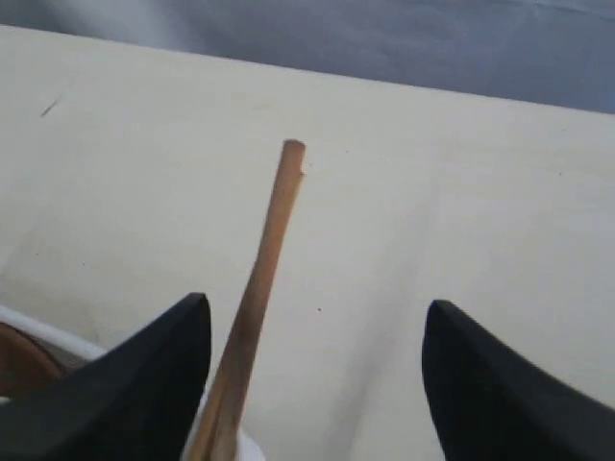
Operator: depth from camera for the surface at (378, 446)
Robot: The distance between the lens and the surface at (378, 446) is 214 millimetres.
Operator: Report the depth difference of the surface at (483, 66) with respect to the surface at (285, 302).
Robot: The difference in camera distance, the surface at (483, 66) minus the surface at (285, 302), is 274 millimetres.
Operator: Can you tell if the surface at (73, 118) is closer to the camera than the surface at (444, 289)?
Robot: No
